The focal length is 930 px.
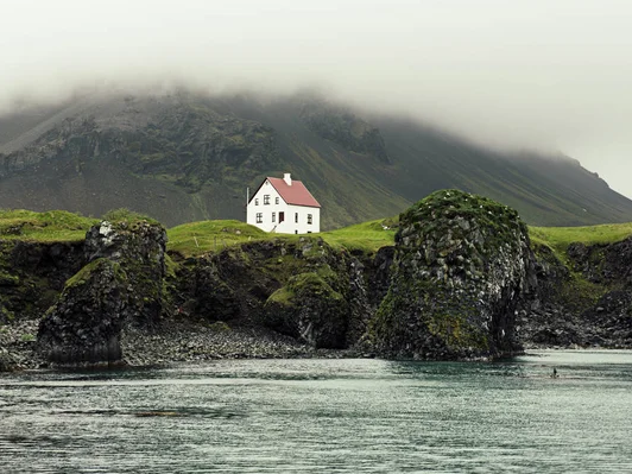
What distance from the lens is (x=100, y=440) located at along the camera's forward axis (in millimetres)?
49009

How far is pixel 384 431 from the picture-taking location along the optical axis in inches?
2127

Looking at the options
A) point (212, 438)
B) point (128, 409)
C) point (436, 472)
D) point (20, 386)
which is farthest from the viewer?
point (20, 386)

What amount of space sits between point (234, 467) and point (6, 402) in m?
27.1

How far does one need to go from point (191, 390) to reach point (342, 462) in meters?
32.7

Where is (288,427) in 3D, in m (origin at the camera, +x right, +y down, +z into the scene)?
(-1.66, 11.32, 55.47)

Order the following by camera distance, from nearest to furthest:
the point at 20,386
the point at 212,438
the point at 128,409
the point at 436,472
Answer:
the point at 436,472 < the point at 212,438 < the point at 128,409 < the point at 20,386

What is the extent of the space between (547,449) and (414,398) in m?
23.4

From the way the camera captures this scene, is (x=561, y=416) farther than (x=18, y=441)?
Yes

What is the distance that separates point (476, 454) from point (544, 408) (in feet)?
70.1

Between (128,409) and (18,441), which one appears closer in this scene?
(18,441)

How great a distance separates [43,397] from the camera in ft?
218

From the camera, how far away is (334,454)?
45946 millimetres

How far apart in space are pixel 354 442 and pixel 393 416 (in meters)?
11.4

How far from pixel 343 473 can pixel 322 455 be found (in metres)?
4.88

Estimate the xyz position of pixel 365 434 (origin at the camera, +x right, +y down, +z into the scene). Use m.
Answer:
(2.81, 11.23, 53.05)

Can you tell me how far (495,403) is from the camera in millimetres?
68541

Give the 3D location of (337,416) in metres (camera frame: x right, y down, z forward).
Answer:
(1.43, 11.65, 60.51)

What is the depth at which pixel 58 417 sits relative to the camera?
5681 cm

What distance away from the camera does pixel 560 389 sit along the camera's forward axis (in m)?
79.1

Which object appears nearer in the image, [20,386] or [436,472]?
[436,472]

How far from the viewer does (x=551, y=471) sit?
41.8 metres

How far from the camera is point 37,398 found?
65.6 m
